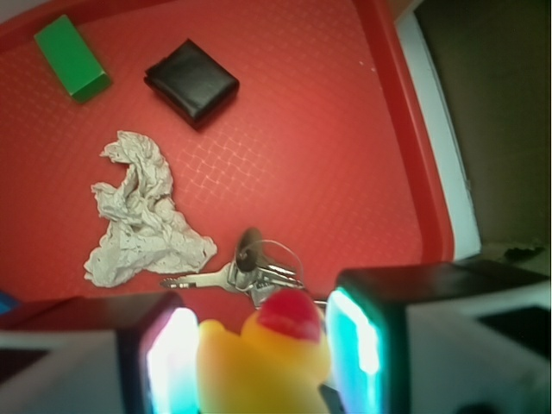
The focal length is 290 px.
* **measured distance the surface at (281, 107) to the surface at (251, 57):** 4.4 cm
* **the surface at (104, 279) z distance from camera:** 18.7 cm
* **depth of the surface at (32, 33):** 18.8 cm
* **the surface at (281, 107) depth:** 21.3 cm
* **estimated 3D distance, the surface at (32, 33) to the surface at (104, 279):** 19.0 cm
* **range to the surface at (251, 57):** 21.1 cm
